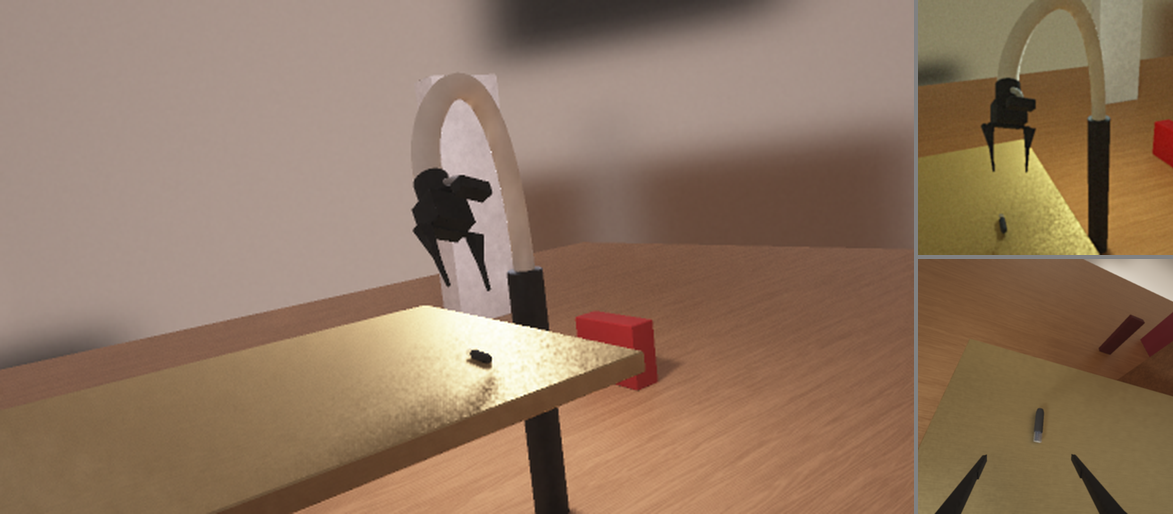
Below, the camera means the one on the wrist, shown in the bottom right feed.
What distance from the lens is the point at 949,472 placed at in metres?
0.167

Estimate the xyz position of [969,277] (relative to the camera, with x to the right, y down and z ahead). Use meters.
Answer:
(-0.826, -1.173, 1.474)

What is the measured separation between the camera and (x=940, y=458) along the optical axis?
170 millimetres

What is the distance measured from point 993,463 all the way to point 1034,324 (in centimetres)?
148.9

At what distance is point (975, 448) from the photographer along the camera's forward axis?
192mm

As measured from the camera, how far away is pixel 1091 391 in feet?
1.129

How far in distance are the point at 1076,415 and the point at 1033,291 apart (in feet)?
6.616

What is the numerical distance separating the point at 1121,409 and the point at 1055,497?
0.239 m

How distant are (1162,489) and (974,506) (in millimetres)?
317

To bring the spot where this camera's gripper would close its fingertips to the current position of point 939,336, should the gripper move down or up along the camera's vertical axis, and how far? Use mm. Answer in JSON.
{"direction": "up", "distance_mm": 427}

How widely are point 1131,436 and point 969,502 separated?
31.1 cm

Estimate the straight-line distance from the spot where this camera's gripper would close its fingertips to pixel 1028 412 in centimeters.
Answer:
12.6

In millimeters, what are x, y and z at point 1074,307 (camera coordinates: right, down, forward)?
(384, -1085, 2031)

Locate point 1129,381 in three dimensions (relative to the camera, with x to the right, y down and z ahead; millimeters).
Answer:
(706, -38, 1326)

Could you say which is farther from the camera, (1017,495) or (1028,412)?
(1028,412)

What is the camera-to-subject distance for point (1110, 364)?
1.616 m

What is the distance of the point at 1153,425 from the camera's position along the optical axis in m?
0.366

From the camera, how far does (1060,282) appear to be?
91.73 inches

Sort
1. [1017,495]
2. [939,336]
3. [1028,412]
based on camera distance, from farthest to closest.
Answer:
[939,336], [1028,412], [1017,495]

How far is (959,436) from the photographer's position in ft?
0.626

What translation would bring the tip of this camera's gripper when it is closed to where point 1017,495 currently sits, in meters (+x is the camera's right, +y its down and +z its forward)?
(-0.023, 0.079, 0.056)

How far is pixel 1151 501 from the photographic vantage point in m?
0.262

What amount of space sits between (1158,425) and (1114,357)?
4.906 feet

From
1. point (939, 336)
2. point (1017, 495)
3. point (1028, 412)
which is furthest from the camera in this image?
point (939, 336)
